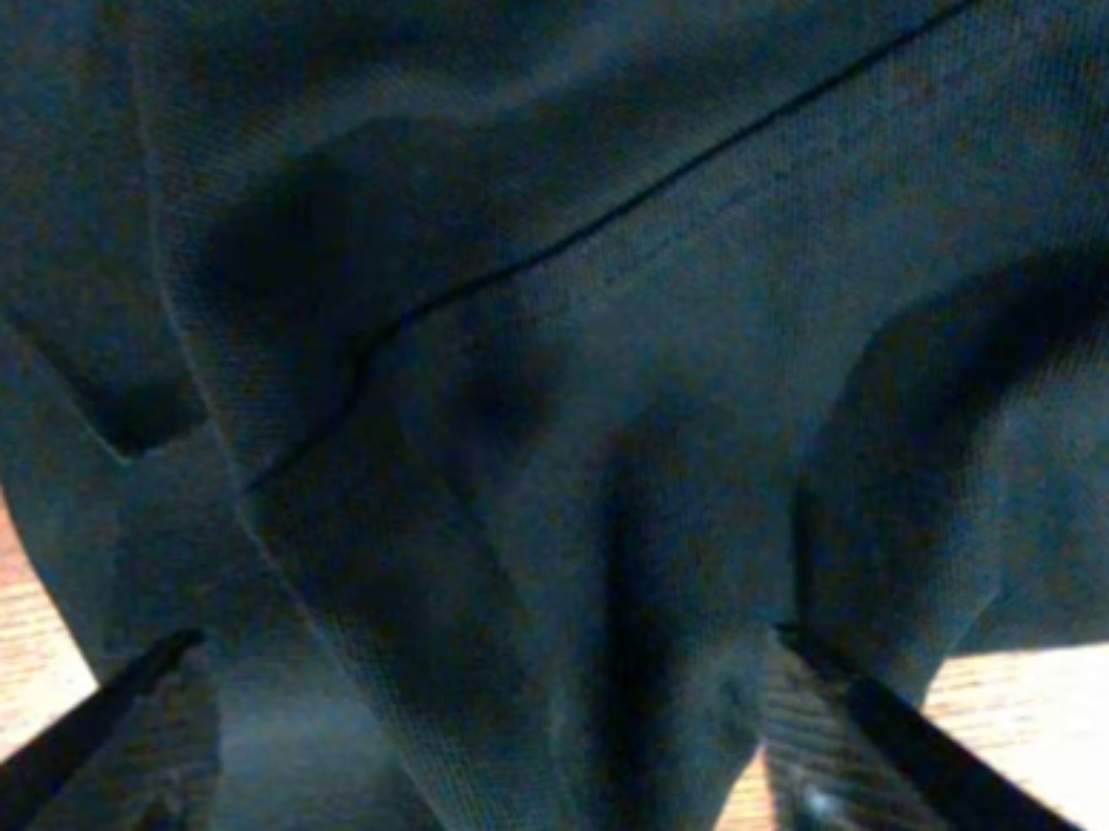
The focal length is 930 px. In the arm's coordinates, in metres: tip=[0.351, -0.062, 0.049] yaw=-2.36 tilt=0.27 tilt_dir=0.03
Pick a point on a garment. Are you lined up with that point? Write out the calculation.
Garment: pixel (591, 219)
Going straight down, the gripper lands at: (562, 468)
Gap right in the picture ≈ 0.003 m
Gap up in the picture ≈ 0.040 m
Picture right, in the arm's axes = (cos(yaw), sin(yaw)) = (cos(-2.36), sin(-2.36)) = (-0.710, -0.704)
Picture up, in the arm's axes = (-sin(yaw), cos(yaw)) = (0.704, -0.710)
Move = gap right × picture right + gap up × picture up = 0.003 × (-0.710, -0.704) + 0.040 × (0.704, -0.710) = (0.026, -0.031) m
Target = tip + move = (0.351, -0.062) + (0.026, -0.031) = (0.377, -0.093) m
Length of the move = √(0.026² + (-0.031)²) = 0.040 m
Lined up (within 0.02 m)? 0.040 ≥ 0.02, so no
